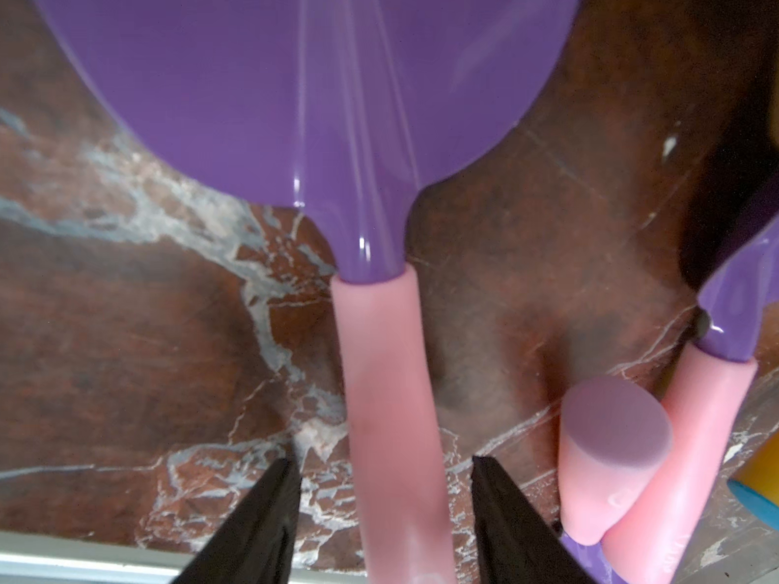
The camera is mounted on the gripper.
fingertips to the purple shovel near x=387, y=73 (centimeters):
9
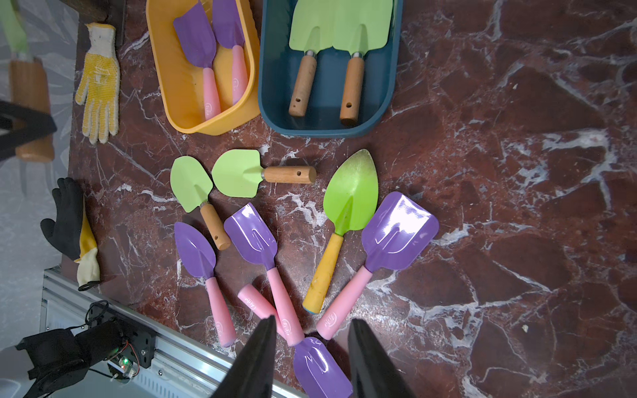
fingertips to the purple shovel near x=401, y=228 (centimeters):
21
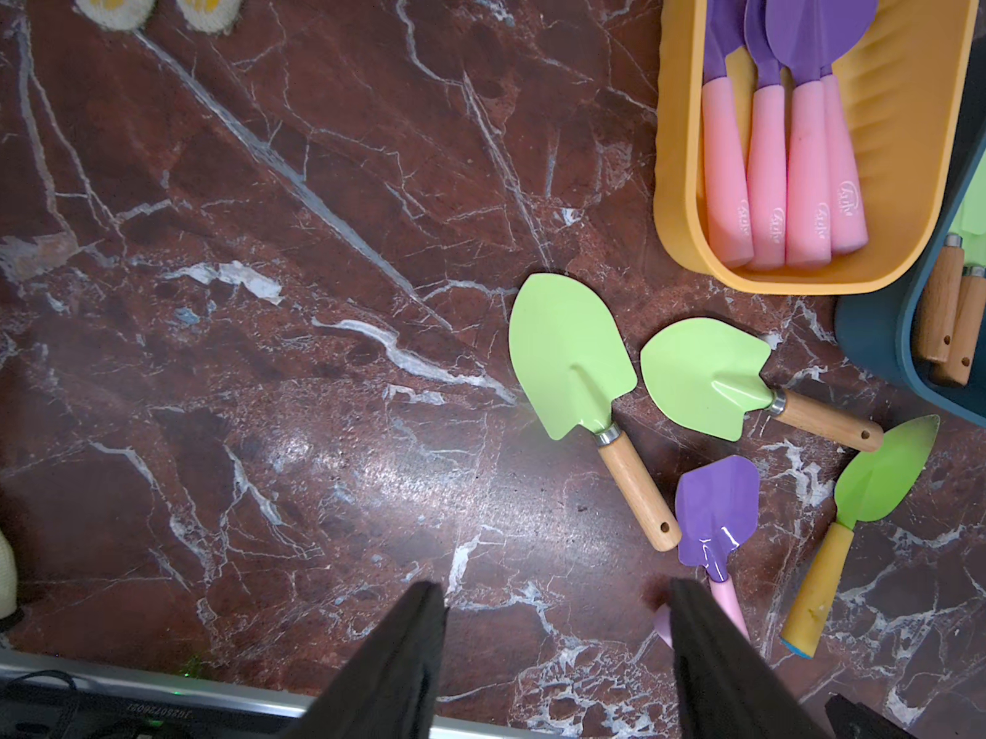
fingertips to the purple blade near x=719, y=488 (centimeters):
24
